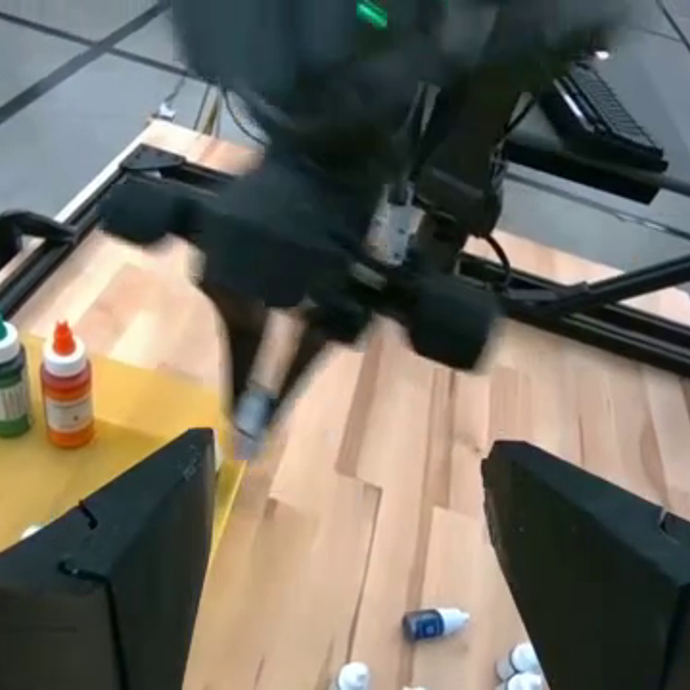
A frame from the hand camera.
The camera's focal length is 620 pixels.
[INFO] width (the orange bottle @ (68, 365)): 32 mm
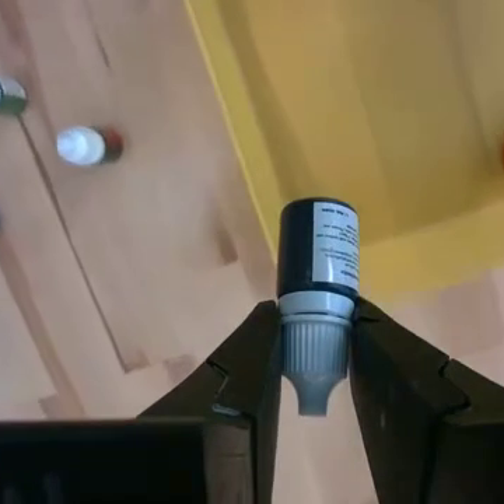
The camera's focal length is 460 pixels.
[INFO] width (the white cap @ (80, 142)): 21 mm
